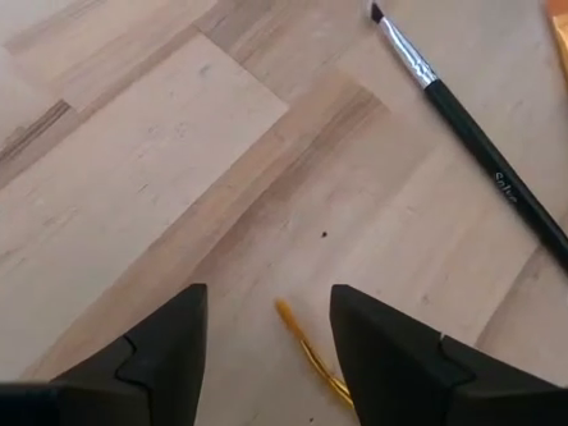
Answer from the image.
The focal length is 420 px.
(1) In which direction, leftward or rightward from the camera, would a sideways sweep of the brush at (518, 196) bring it into contact with the silver ferrule at (418, 68)?
a) leftward
b) rightward
Solution: a
(2) In a mirror-image copy of this photo, is the silver ferrule at (418, 68) to the right or left of the brush at (518, 196)?
a) left
b) right
Solution: b
